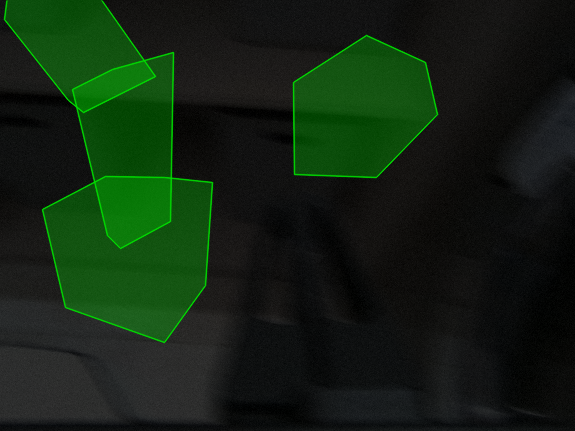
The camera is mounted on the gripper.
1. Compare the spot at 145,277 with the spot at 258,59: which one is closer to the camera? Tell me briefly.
The spot at 258,59 is closer.
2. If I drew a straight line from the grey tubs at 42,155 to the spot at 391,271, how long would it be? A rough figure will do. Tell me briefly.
Looks like 69cm.
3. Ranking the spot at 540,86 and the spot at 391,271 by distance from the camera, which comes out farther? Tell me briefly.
The spot at 391,271 is the farther one.
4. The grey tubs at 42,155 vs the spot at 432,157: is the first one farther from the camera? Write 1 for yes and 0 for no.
1
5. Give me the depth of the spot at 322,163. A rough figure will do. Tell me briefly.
Looks like 73cm.
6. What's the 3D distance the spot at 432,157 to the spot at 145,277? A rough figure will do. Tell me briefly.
That's roughly 62cm.
